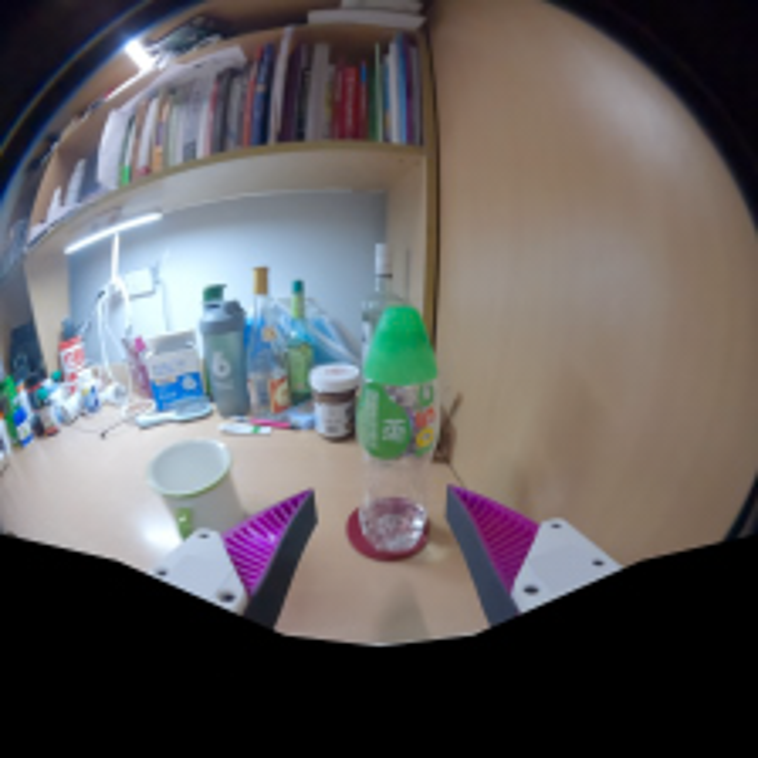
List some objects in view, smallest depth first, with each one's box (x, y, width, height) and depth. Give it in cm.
plastic bottle with green cap: [359, 305, 81, 250], 19.6 cm
red round coaster: [345, 508, 85, 54], 27.5 cm
brown jar with white lid: [308, 362, 51, 78], 43.7 cm
glass bottle: [362, 244, 41, 118], 49.3 cm
glass bottle: [247, 267, 44, 149], 50.5 cm
glass bottle: [288, 281, 27, 125], 54.0 cm

